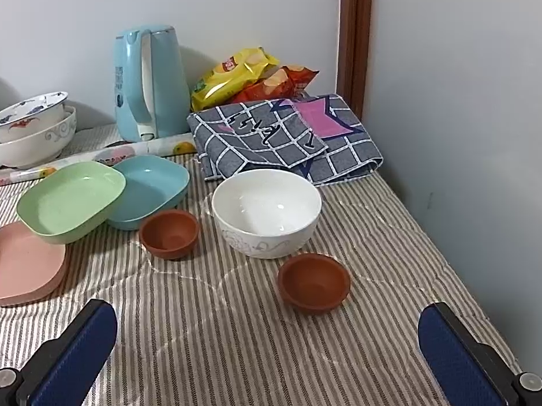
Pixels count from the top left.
Figure out whether the white bowl located at (x=265, y=213) or the blue kettle located at (x=153, y=96) is nearer the camera.
Options: the blue kettle | the white bowl
Answer:
the white bowl
Figure out whether the green plate located at (x=70, y=202) or the small brown bowl located at (x=313, y=283) is nearer the camera.
Options: the green plate | the small brown bowl
Answer:
the small brown bowl
Planning a pinch grasp on the white bowl located at (x=265, y=213): how wide is it?
Options: 336 mm | 118 mm | 237 mm | 167 mm
Answer:
118 mm
